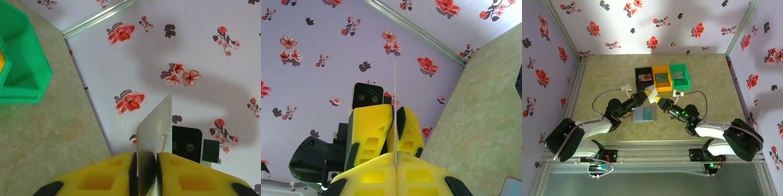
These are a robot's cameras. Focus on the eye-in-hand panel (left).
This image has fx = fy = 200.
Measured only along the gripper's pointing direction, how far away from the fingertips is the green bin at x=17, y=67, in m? approx. 0.296 m
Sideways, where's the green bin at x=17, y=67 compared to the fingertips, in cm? left 26.3 cm
